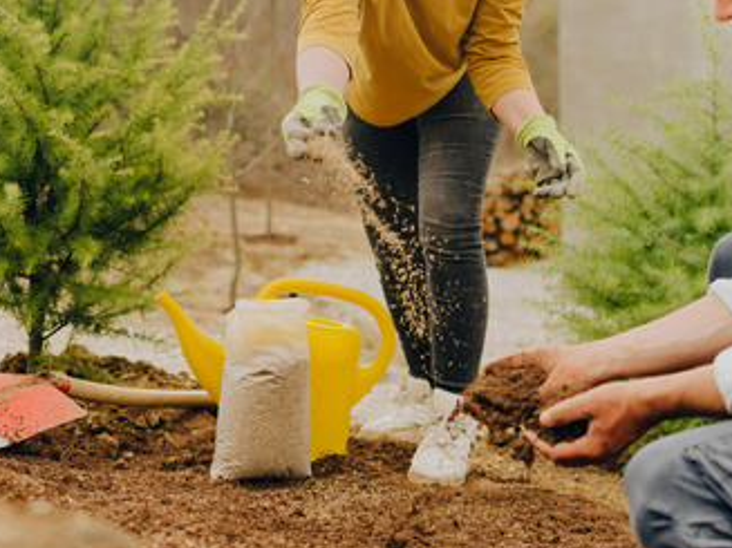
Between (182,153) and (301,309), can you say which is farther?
(182,153)

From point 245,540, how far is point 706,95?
2712 mm

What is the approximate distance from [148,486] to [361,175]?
114cm

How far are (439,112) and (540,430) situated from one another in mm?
1565

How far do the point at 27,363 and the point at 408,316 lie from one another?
4.57 feet

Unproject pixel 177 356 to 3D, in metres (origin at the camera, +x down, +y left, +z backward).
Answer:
(0.42, 0.94, -5.66)

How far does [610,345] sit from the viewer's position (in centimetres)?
198

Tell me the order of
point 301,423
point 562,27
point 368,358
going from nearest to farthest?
1. point 301,423
2. point 368,358
3. point 562,27

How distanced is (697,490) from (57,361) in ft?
9.82

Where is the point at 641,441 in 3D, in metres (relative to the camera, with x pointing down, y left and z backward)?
(0.58, -0.95, -3.72)

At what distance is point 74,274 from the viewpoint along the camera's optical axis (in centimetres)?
389

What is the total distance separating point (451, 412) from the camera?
10.3ft

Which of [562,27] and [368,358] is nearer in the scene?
[368,358]

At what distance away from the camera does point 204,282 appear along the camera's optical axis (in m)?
9.11

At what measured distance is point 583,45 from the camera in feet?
23.8

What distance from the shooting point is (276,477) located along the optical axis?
3.02 m

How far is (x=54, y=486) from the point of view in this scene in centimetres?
266

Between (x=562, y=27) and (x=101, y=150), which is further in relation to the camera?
(x=562, y=27)

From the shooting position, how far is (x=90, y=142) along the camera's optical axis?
3743mm

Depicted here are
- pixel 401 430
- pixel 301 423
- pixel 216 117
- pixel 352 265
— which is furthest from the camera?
pixel 216 117

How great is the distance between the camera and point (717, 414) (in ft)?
5.42

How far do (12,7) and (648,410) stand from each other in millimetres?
2843

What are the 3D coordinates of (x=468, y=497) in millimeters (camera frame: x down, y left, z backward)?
(592, -276, -2901)
